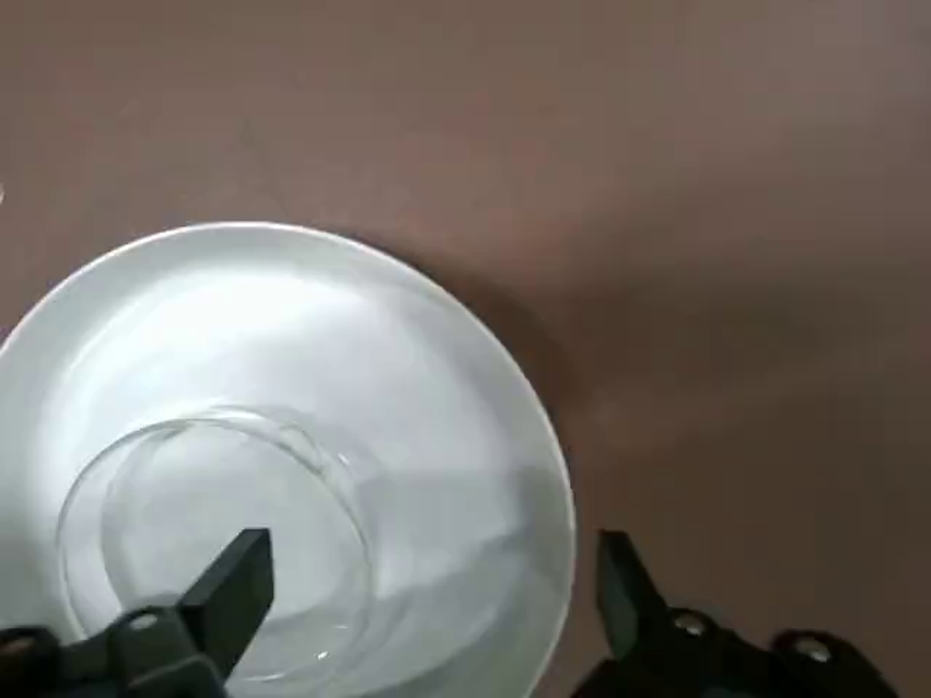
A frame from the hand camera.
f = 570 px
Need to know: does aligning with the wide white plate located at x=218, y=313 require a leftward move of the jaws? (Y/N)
Y

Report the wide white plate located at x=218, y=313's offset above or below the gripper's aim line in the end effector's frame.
up: 62 mm

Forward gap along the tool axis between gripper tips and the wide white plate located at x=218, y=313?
16 mm

